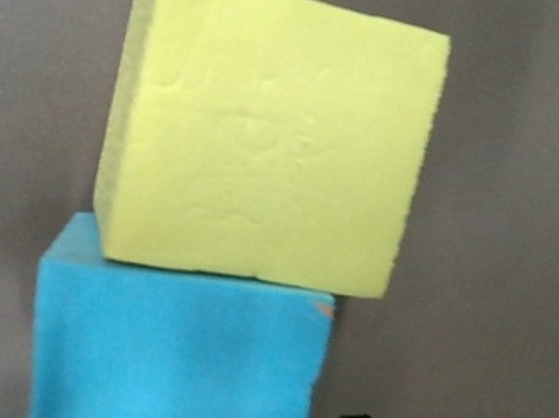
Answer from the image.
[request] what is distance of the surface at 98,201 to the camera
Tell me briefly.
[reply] Maybe 15.7 cm.
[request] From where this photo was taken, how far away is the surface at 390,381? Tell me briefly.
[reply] That's 22.5 cm.
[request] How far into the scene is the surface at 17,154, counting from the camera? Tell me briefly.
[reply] Roughly 17.2 cm.
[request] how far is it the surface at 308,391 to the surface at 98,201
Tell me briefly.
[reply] I'd say 6.6 cm.
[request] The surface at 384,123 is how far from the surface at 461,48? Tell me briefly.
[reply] About 7.8 cm apart.
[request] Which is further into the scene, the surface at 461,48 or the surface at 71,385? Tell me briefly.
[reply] The surface at 461,48 is farther.
